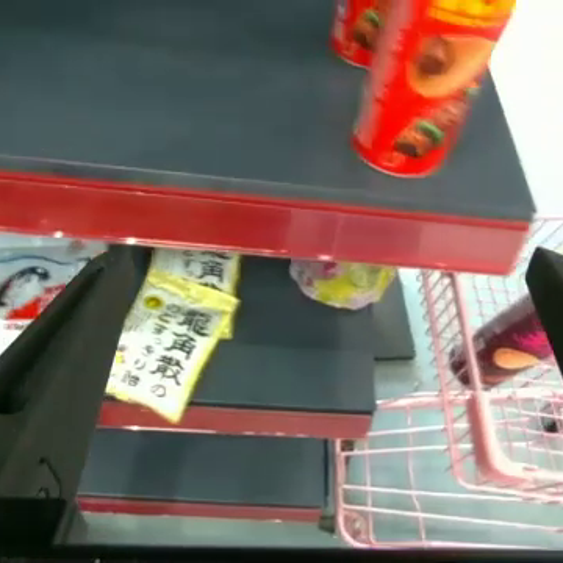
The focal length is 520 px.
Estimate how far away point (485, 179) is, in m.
0.353
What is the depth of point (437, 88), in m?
0.284
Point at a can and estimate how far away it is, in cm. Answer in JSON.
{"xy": [438, 32], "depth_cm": 26.0}
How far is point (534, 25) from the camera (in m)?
2.261
